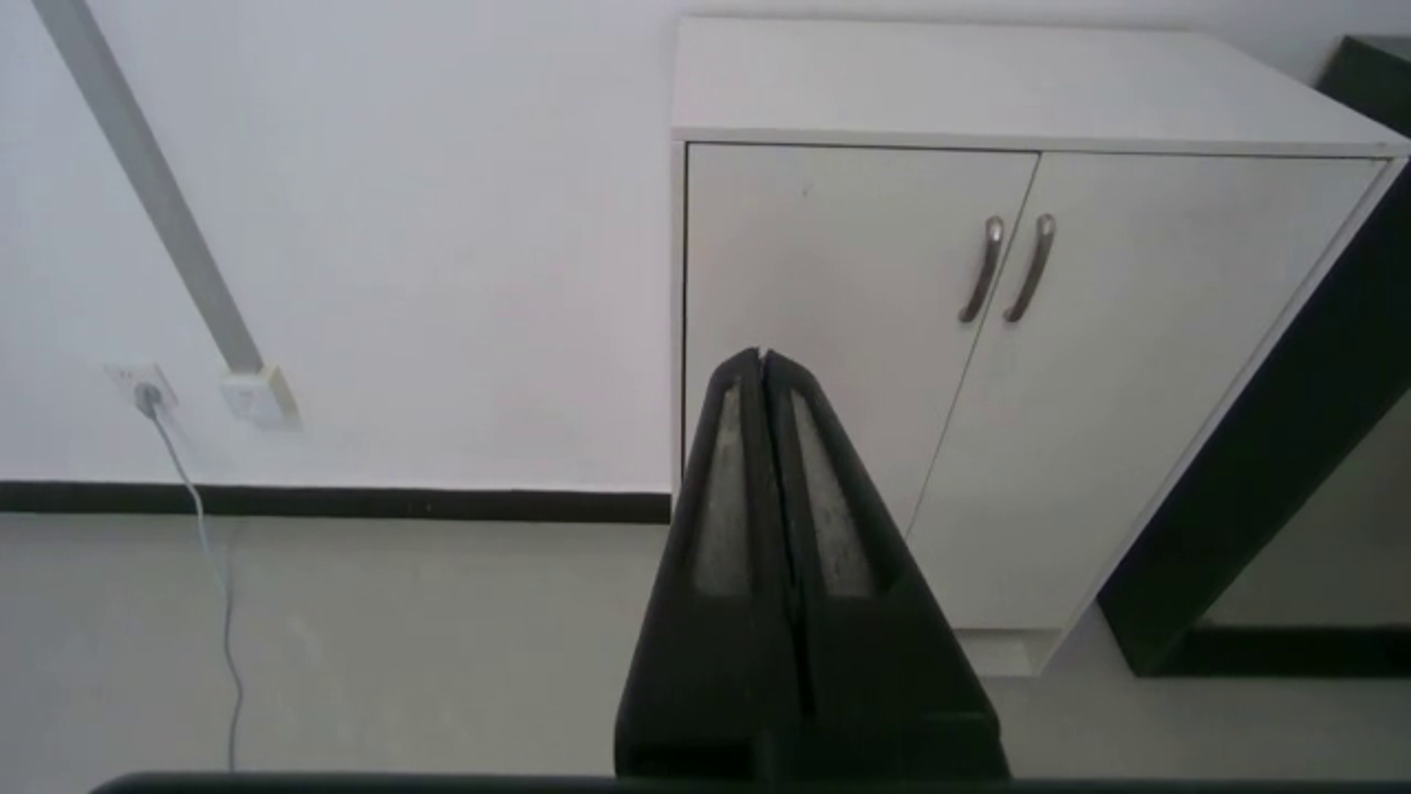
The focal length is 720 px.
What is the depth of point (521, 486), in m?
1.120
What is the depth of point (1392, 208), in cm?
63.6
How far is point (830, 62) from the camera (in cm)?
57.6
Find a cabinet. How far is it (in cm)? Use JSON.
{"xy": [858, 287], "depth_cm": 55.0}
